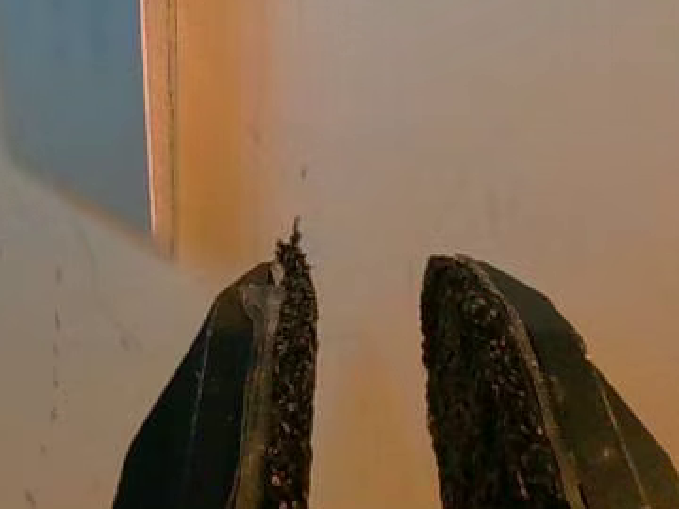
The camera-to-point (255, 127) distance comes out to 17 cm.
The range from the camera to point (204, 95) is 16 cm.
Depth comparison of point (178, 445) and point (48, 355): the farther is point (48, 355).
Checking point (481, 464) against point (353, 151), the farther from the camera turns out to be point (353, 151).
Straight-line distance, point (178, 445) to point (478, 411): 3 cm.
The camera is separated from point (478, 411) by 9 cm.
